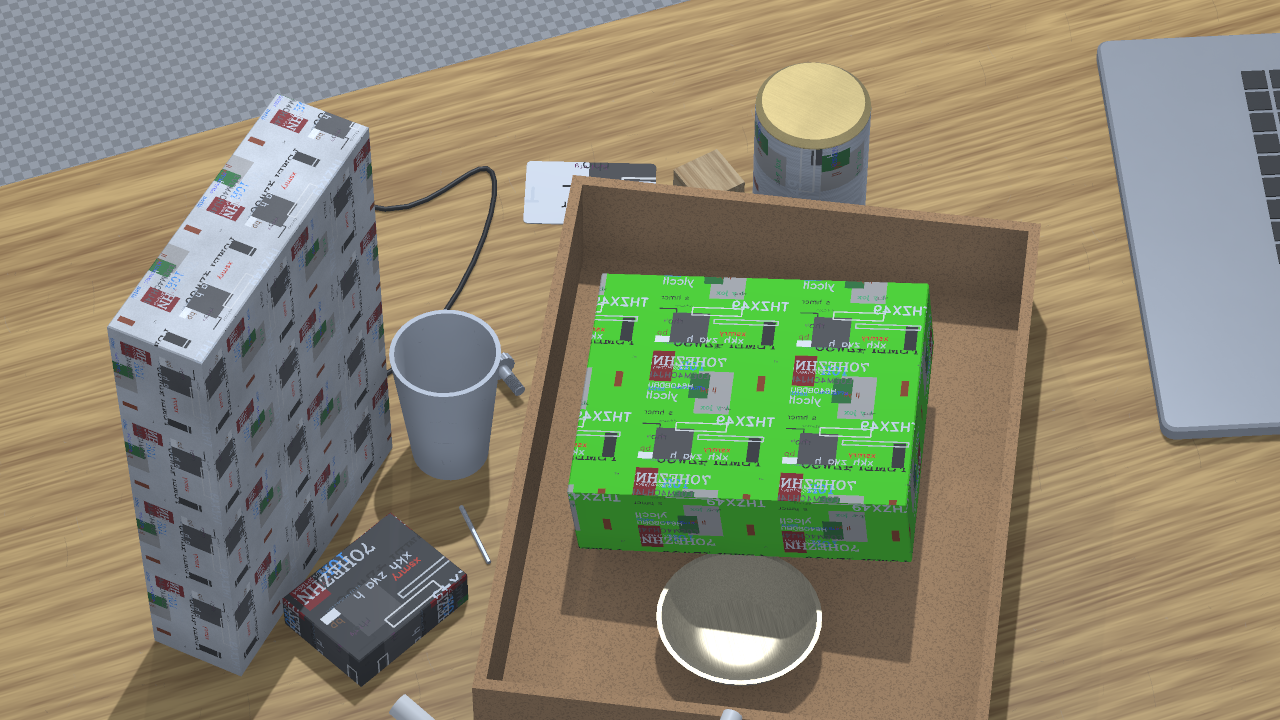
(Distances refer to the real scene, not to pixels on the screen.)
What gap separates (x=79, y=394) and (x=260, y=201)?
0.350 m

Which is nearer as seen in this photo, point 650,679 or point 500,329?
point 650,679

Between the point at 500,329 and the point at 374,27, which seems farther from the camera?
the point at 374,27

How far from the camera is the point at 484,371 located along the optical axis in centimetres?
270.8

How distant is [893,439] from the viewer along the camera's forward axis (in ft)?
8.604

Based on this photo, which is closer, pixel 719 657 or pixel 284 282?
pixel 284 282

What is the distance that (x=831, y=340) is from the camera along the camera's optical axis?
2.672 meters

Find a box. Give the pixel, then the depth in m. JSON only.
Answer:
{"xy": [753, 417], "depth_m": 2.643}

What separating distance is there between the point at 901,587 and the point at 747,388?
15.6 cm

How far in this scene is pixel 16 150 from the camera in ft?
12.423

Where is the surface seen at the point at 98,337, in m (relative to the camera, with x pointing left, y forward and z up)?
(0.348, 2.803, 0.014)

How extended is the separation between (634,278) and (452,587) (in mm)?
230

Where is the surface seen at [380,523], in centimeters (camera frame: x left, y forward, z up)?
(15.9, 267.5, -10.0)

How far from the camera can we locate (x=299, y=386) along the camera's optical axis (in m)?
2.554

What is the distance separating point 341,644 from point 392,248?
1.101 feet

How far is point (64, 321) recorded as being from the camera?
281.1 centimetres

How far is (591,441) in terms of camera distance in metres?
2.645

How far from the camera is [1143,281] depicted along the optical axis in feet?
9.238
